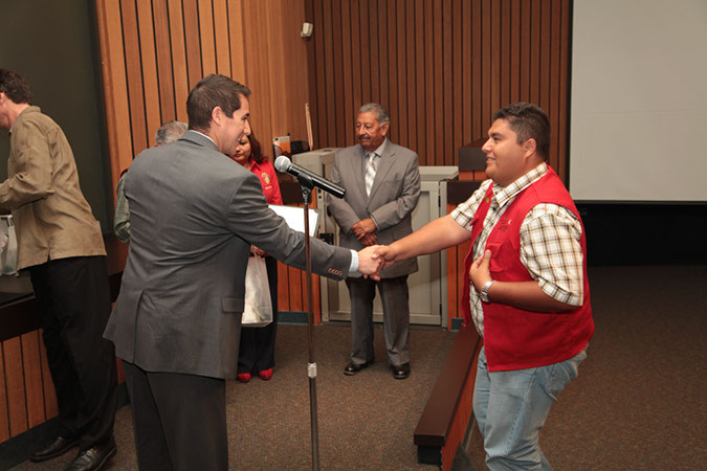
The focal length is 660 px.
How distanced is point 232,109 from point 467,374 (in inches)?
79.3

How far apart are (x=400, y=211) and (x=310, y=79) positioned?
390 centimetres

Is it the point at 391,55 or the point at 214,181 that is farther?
the point at 391,55

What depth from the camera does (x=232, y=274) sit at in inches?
80.8

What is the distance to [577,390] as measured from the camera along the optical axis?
3.91 meters

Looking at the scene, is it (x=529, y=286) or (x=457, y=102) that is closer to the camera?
(x=529, y=286)

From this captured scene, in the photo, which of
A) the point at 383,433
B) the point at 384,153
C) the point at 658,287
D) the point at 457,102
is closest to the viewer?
the point at 383,433

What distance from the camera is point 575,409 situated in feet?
12.0

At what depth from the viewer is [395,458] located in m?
3.09

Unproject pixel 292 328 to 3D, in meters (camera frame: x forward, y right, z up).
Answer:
(5.05, -0.46, -0.71)

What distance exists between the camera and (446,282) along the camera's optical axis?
4.85m

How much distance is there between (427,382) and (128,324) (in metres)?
2.34

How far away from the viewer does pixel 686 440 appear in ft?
10.8

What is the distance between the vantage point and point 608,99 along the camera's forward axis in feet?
21.0

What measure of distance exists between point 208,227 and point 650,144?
5543mm

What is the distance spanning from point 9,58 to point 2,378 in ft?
6.19

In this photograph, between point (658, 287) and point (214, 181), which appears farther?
point (658, 287)

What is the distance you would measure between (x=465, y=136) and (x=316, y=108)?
1710mm

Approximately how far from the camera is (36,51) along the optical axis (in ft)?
13.1

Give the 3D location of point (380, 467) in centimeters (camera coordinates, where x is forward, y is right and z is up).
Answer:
(302, 12, -106)

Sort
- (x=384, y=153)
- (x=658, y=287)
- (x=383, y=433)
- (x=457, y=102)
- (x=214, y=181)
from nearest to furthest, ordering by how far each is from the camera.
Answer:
(x=214, y=181) → (x=383, y=433) → (x=384, y=153) → (x=658, y=287) → (x=457, y=102)

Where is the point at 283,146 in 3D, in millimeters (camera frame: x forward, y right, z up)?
(5176, -549, 701)

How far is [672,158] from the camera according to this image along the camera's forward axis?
6.32 metres
